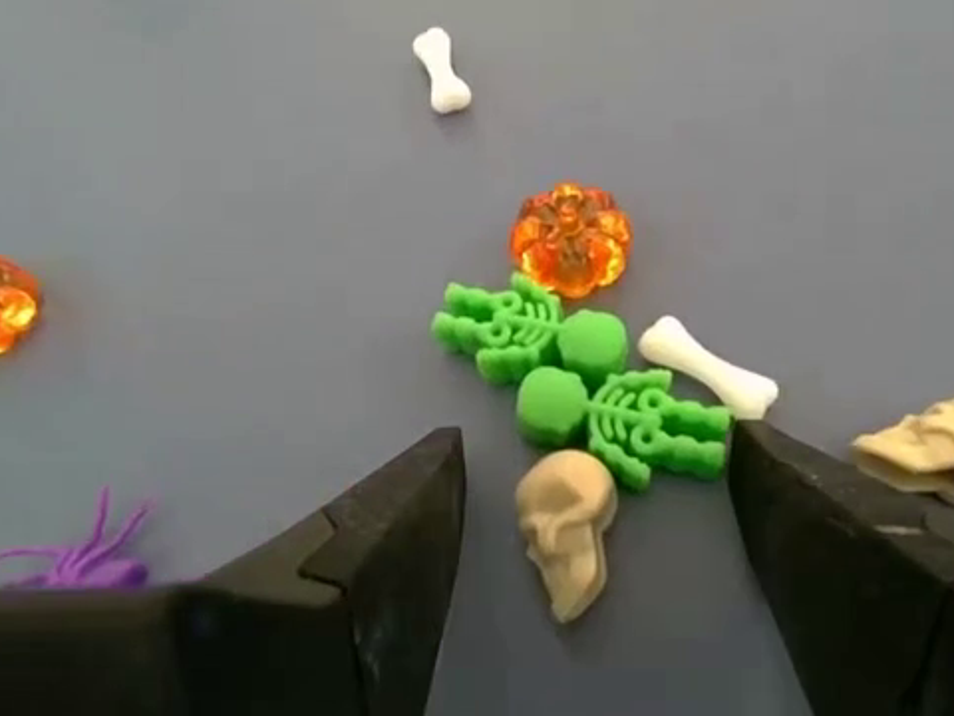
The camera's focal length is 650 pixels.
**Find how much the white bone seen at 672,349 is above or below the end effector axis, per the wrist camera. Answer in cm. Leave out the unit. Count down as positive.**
-1.7

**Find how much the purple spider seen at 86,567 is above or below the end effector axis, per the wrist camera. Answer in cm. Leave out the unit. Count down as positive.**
+1.7

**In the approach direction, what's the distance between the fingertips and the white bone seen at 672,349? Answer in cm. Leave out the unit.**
1.1

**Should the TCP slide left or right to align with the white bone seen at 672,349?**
right

